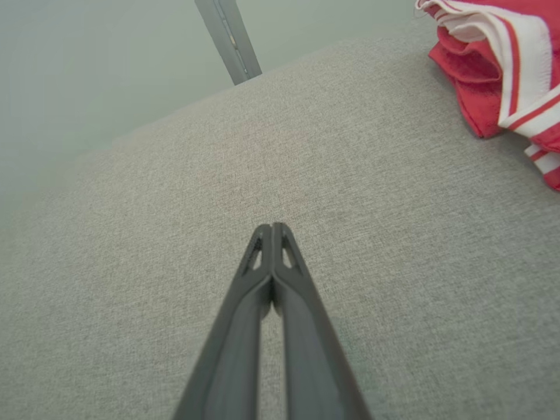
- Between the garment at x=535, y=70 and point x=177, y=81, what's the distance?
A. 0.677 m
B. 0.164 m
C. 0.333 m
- A
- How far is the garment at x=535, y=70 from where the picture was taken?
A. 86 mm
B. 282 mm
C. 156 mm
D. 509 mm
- C
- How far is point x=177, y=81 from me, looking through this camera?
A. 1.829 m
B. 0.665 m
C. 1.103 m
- B
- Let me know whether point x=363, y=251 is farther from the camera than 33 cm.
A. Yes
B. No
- B
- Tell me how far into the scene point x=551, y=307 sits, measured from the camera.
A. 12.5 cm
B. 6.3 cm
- A
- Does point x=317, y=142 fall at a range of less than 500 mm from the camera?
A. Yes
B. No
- A
